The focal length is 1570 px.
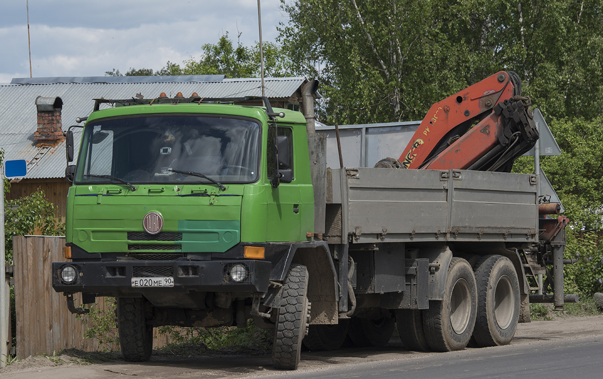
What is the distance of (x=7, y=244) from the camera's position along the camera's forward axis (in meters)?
21.5

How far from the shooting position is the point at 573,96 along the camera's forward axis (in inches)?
2485

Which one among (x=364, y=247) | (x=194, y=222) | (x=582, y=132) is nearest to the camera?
(x=194, y=222)

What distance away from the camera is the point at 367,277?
18484 mm

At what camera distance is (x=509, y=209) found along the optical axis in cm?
2202

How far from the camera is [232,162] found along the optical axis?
15203 mm

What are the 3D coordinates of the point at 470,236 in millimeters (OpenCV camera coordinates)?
(2238, 627, 20891)

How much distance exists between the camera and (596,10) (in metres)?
64.8

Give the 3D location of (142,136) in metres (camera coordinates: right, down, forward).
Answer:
(-1.58, -0.53, 15.65)

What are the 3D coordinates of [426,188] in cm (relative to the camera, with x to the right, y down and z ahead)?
(154, -1, 1931)

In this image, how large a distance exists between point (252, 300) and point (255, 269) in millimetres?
1248

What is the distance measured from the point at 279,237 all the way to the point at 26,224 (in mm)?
7040

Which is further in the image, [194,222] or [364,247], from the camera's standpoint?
[364,247]

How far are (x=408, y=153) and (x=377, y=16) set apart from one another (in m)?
39.1

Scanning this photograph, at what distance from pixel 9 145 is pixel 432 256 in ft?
88.5

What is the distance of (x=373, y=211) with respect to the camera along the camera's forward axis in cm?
1791

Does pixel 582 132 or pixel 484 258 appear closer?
pixel 484 258

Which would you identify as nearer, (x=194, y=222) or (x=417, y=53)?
(x=194, y=222)

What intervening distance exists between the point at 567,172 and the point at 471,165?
18.8 meters

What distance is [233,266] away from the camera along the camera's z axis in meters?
14.6

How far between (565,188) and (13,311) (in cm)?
2299

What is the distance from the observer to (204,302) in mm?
16141

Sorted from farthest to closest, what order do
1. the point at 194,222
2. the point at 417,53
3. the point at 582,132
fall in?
the point at 417,53
the point at 582,132
the point at 194,222
